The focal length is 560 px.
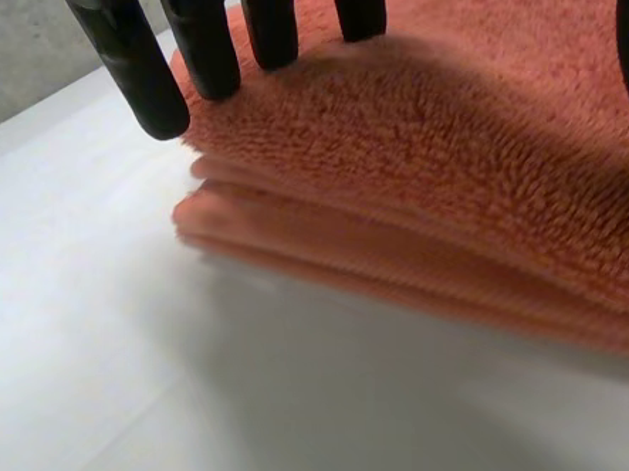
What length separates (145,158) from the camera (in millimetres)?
311

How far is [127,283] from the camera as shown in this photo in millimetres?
213

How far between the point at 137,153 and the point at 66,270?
0.341 feet

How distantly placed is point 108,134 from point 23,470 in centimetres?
26.5

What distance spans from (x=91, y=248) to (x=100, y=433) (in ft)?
0.35

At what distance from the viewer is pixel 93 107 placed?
0.47 m

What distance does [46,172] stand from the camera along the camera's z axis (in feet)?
1.21

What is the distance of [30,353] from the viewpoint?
7.88 inches

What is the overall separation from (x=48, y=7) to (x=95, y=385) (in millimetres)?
556

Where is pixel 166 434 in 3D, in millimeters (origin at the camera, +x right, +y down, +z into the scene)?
(-39, 53, 152)

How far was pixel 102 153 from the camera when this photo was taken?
13.80 inches

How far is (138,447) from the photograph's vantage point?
0.495 feet

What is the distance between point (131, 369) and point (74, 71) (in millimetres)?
548

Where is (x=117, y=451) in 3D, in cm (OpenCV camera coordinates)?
(-5.2, 5.7, 15.2)

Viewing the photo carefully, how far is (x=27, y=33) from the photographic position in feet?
1.96

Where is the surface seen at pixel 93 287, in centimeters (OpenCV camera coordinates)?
(-8.3, 2.0, 21.9)

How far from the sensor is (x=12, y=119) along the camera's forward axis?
1.925 feet
